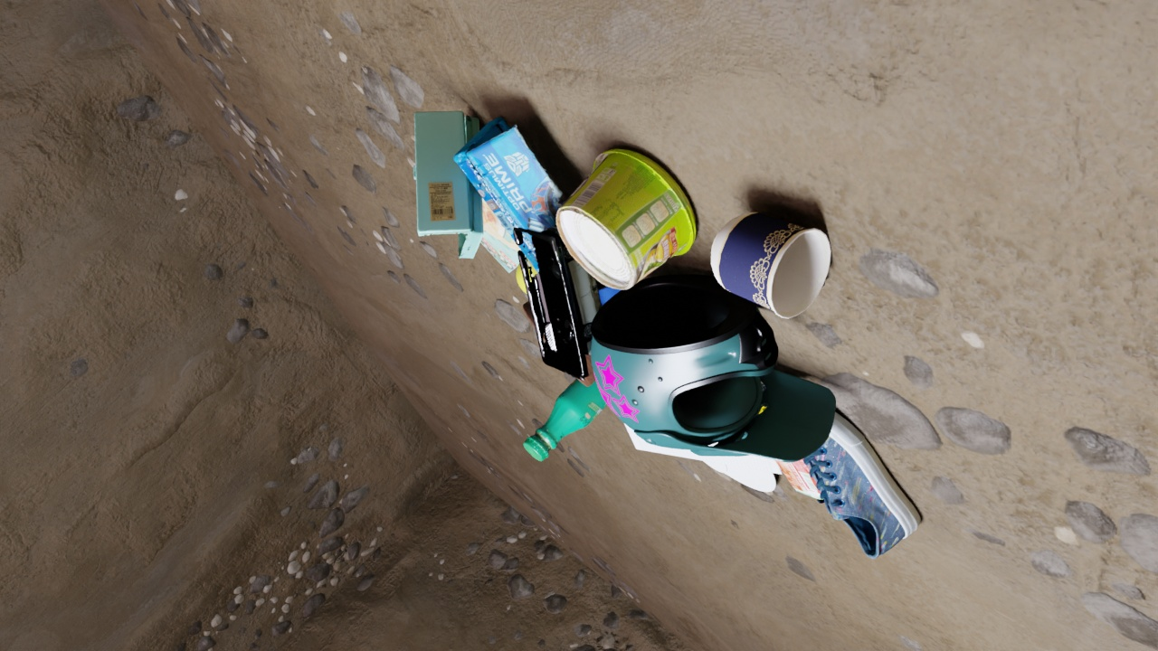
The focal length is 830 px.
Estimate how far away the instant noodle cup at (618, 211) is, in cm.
92.4
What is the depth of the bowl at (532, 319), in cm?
116.1
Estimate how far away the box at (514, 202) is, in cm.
105.8
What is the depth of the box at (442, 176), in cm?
107.9
